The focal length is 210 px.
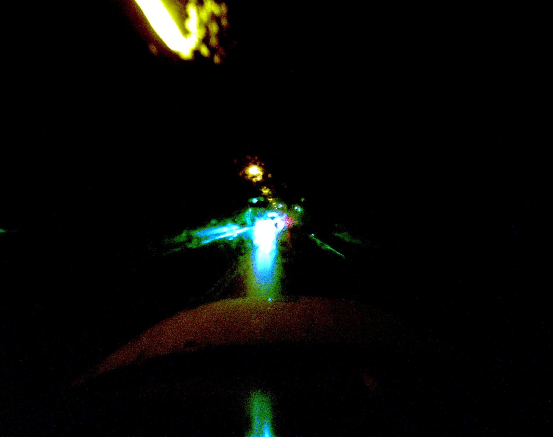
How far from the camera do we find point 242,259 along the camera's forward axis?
756cm

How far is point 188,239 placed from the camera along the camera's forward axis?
14.5 meters

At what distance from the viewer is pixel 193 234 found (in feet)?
50.7

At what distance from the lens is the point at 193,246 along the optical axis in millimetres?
11753

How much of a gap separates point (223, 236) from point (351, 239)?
11.1 meters

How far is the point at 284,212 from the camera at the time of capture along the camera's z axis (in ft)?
85.9

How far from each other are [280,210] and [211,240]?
489 inches

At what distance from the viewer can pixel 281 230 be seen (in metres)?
26.1

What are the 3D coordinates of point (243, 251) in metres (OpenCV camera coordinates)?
(-1.60, 1.48, 8.93)

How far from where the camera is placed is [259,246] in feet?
35.7

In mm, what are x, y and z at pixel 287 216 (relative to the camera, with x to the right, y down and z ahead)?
(926, -61, 26088)

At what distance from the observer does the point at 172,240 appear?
40.1 ft

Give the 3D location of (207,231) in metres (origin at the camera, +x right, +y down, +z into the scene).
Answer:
(-6.45, 1.25, 18.30)

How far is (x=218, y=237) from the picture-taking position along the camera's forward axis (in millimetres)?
16223
